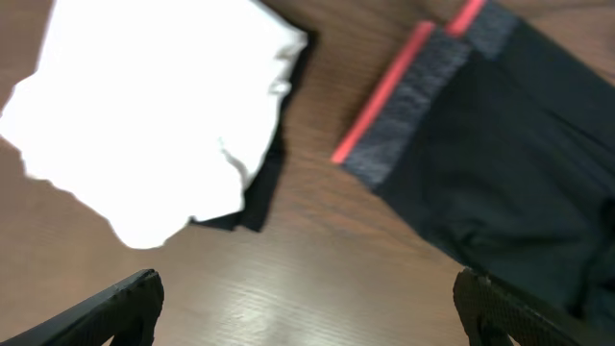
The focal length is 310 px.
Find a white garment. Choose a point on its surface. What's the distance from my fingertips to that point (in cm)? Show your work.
Where the fingertips would meet: pixel (307, 284), depth ≈ 9.5 cm
White garment: pixel (139, 118), depth ≈ 22.3 cm
Forward = object depth − fingertip depth = 22.3 − 9.5 = 12.8 cm
Right of the fingertips ≈ -12.2 cm
Down from the fingertips ≈ -7.3 cm
Straight-line distance = √(forward² + right² + down²) = √(12.8² + (-12.2)² + (-7.3)²) = 19.1 cm
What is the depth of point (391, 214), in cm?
29.7
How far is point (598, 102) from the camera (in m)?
0.289
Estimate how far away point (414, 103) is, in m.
0.288
